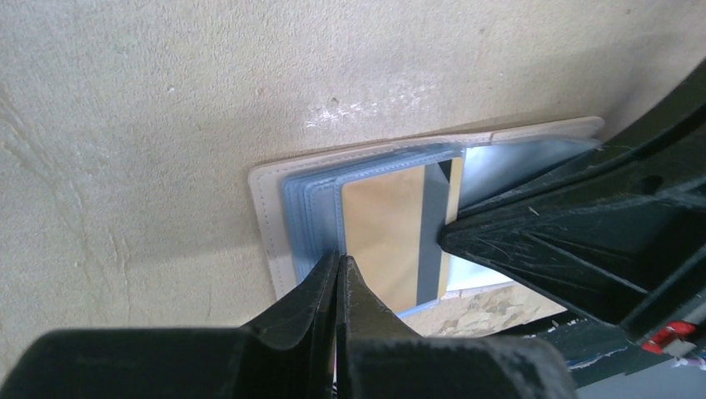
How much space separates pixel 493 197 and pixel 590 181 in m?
0.045

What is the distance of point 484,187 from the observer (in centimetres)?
16.9

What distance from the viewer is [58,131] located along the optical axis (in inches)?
4.34

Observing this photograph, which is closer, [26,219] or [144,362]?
[144,362]

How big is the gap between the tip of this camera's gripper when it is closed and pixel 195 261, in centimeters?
6.1

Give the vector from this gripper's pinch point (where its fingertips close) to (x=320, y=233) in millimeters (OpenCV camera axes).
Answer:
(-8, -11, 4)

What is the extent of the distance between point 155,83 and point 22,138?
1.70 inches

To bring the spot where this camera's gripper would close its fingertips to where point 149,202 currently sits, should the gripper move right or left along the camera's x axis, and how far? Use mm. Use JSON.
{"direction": "left", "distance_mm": 69}

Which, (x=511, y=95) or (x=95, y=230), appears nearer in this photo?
(x=95, y=230)

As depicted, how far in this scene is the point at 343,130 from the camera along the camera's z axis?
0.138 metres

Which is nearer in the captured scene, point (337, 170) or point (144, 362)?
point (144, 362)

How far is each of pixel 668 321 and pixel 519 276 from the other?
0.052 meters

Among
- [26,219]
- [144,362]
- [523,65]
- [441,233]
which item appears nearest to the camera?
[144,362]

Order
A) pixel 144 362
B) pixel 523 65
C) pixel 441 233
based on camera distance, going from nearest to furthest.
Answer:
1. pixel 144 362
2. pixel 523 65
3. pixel 441 233

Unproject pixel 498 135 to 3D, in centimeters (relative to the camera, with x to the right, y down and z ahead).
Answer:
(6.2, -3.0, 15.8)

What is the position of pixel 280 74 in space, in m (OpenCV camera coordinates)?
(-0.026, -0.043, 0.120)

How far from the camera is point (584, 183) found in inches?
5.42

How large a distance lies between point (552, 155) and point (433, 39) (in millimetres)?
86

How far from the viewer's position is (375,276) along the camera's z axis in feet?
0.564

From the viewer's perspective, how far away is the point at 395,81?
0.133m

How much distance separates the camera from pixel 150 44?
4.14 inches

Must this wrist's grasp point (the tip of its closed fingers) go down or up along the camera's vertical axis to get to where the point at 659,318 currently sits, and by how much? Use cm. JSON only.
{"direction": "down", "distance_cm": 1.9}

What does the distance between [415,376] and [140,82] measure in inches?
4.71

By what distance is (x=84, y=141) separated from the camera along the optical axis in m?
0.114

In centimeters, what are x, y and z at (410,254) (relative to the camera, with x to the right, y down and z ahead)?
(2.5, 2.5, 17.2)

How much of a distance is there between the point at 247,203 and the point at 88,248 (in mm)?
61

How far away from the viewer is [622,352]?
326mm
